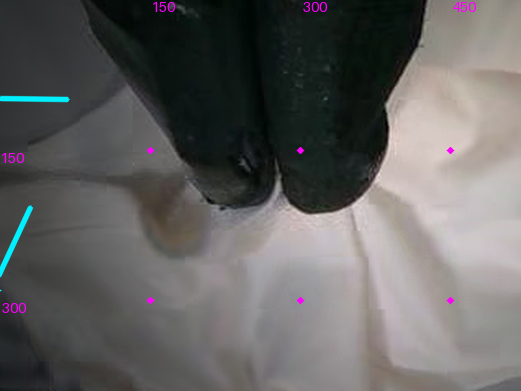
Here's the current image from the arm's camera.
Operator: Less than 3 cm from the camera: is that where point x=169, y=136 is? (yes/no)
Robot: No.
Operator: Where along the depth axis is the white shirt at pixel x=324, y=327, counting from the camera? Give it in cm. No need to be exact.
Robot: 23 cm.
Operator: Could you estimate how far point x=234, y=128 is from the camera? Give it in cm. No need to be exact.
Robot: 7 cm.
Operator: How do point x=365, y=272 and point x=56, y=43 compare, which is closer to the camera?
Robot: Point x=56, y=43.
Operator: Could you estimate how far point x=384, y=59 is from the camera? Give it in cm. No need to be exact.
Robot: 6 cm.
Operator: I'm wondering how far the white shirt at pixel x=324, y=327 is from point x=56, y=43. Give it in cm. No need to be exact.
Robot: 12 cm.
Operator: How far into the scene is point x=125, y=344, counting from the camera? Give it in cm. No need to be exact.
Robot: 24 cm.
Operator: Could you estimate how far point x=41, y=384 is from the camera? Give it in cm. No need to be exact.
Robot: 26 cm.
